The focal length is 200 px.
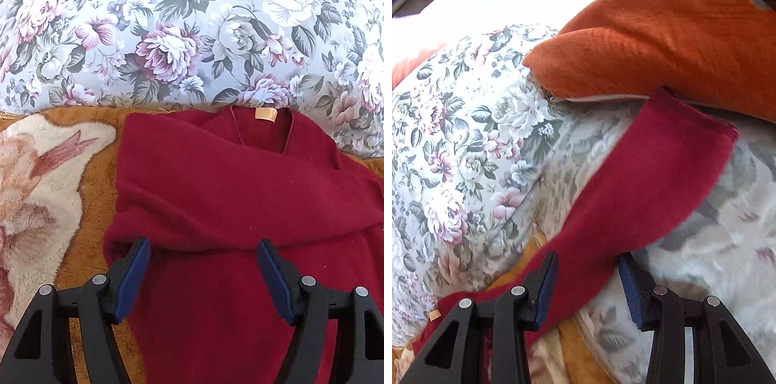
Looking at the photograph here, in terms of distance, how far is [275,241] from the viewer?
16.1 centimetres

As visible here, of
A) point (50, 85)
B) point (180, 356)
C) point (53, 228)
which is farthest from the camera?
point (50, 85)

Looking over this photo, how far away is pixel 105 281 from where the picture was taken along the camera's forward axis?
0.072 meters

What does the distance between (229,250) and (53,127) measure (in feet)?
0.894

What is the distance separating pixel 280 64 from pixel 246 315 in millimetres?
302

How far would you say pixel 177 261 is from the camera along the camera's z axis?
144 mm

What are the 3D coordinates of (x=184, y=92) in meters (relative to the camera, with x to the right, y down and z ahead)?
(-0.012, -0.138, 0.248)

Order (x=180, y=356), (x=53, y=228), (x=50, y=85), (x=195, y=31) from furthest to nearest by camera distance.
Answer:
(x=50, y=85) → (x=195, y=31) → (x=53, y=228) → (x=180, y=356)

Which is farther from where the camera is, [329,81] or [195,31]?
[329,81]

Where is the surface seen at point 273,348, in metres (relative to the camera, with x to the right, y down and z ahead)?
(0.064, 0.128, 0.113)

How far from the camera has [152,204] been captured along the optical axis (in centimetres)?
15.1

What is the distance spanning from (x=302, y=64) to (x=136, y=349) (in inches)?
15.25

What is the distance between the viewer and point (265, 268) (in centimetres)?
9.2

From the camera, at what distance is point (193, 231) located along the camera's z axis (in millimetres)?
143

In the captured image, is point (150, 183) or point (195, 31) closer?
point (150, 183)

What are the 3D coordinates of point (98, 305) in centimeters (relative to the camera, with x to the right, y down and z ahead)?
(-3.6, 4.2, 6.0)

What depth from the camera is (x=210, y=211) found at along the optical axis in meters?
0.154

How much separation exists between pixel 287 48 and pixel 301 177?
18.8 cm

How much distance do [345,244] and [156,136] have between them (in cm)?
24.9

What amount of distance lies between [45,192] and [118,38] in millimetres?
212

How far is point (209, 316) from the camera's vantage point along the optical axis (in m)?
0.123

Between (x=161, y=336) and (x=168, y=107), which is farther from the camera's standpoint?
(x=168, y=107)

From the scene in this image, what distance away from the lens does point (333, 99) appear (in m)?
0.239
